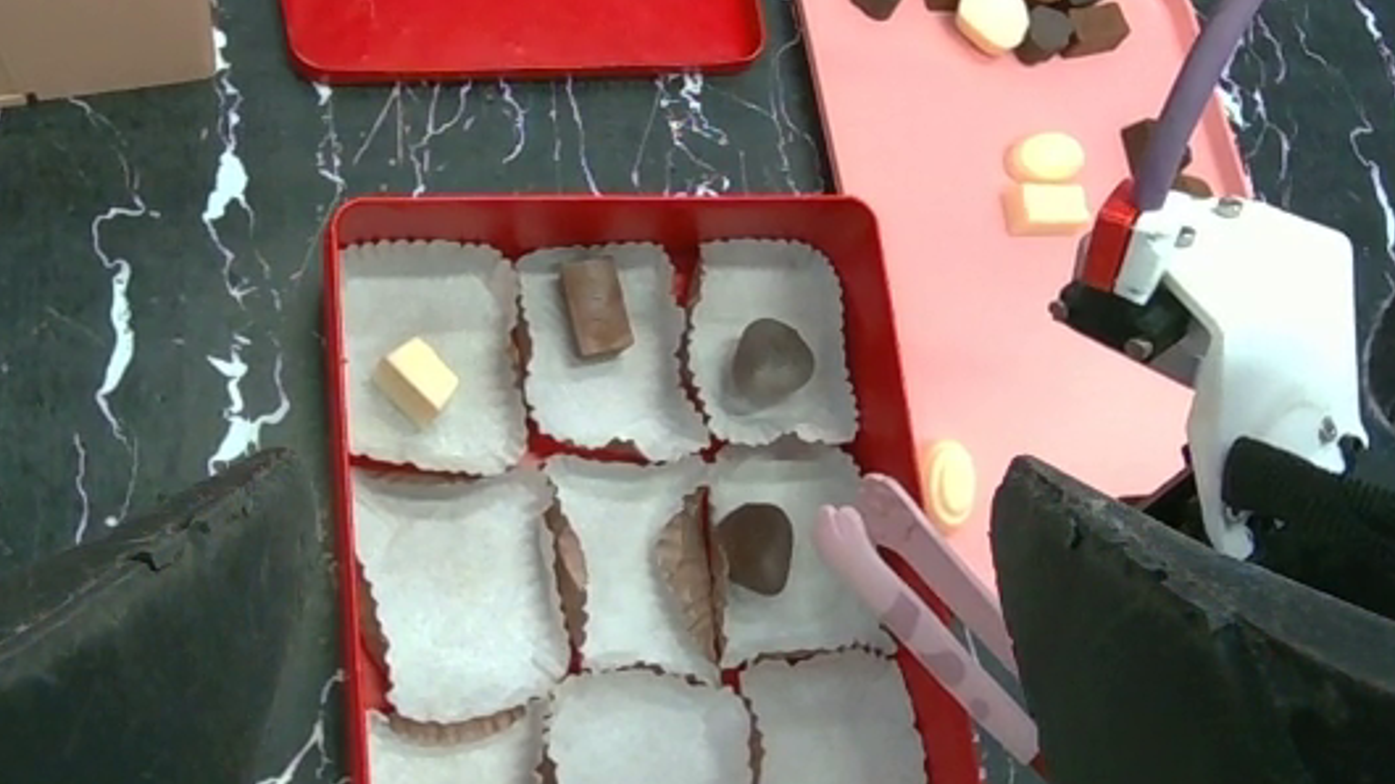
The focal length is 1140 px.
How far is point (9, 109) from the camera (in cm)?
40.5
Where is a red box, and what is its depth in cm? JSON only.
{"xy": [830, 222], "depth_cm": 44.3}
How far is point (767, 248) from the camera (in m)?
0.456
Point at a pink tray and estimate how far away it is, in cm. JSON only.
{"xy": [1017, 388], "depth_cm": 49.2}
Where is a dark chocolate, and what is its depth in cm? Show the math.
Position in the image: (754, 532)
Opposite edges: (744, 505), (773, 592)
Apparent span = √((773 − 744)² + (592 − 505)²) = 92 px
Actual span ≈ 3.3 cm
Distance from the camera = focal length × actual span / apparent span = 1140 × 3.3 / 92 = 40.9 cm
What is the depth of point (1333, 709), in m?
0.075
